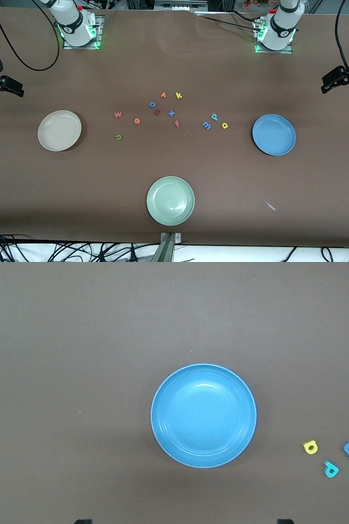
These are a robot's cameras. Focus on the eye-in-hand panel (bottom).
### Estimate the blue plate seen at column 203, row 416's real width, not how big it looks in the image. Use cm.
19.8 cm.

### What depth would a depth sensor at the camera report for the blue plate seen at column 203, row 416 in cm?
60.1 cm.

